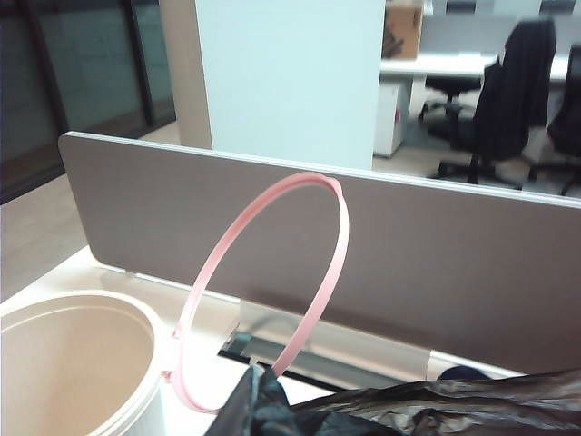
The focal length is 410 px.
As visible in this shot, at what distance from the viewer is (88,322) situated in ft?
1.77

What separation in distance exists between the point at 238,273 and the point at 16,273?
6.089 feet

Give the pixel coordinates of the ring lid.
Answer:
(305, 179)

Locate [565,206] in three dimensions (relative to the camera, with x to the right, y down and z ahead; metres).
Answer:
(0.359, -0.013, 0.552)

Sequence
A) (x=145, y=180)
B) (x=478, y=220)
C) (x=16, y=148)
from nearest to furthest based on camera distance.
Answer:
1. (x=478, y=220)
2. (x=145, y=180)
3. (x=16, y=148)

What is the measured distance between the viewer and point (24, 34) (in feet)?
9.44

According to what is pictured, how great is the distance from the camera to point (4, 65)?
9.106 feet

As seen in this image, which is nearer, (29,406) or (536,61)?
(29,406)

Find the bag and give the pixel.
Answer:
[435, 409]

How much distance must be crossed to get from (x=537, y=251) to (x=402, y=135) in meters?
3.49

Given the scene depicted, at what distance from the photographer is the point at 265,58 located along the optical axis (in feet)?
6.73

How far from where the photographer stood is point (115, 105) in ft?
12.21

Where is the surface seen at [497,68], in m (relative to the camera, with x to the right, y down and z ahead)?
(1.203, -0.881, 2.470)

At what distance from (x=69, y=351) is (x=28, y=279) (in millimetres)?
1883

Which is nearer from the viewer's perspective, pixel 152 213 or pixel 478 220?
pixel 478 220

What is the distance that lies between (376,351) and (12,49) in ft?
10.62

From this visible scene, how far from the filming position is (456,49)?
146.45 inches

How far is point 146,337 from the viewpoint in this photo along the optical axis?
1.643ft

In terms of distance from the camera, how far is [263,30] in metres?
1.99
